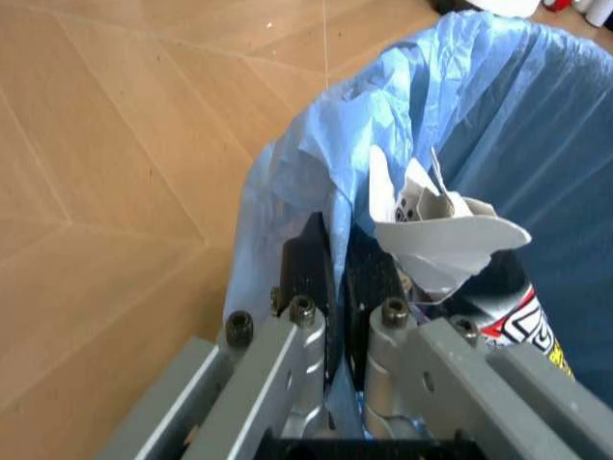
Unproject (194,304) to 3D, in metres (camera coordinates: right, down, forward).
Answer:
(-0.156, 0.078, 0.434)

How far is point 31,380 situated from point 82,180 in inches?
9.11

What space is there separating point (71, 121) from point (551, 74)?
652mm

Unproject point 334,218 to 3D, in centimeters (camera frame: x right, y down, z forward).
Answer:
(1.0, -0.3, 11.7)

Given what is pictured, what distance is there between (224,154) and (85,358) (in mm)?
315

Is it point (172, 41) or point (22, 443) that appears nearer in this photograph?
point (22, 443)

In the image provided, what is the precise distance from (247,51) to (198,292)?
18.27 inches

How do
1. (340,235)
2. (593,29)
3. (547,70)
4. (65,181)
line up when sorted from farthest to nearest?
(593,29) > (65,181) > (547,70) > (340,235)

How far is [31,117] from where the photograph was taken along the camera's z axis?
519mm

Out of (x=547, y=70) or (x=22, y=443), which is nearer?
(x=547, y=70)

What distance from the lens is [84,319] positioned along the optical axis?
1.303 feet

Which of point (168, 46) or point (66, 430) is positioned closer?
point (66, 430)

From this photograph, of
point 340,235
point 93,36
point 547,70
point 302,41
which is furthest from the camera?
point 302,41

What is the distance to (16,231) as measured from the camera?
0.430m

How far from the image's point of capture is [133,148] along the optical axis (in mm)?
533

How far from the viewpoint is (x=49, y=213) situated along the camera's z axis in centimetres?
45.1

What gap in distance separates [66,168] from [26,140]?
0.079 metres

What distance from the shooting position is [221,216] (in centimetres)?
50.6

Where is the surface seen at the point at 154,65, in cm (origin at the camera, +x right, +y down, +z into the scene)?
(-31.0, -25.3, 63.6)

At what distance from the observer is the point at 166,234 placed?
1.553 feet

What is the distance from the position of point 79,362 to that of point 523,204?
0.472 m

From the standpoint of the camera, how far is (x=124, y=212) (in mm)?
476

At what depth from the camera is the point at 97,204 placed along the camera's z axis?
1.550 feet
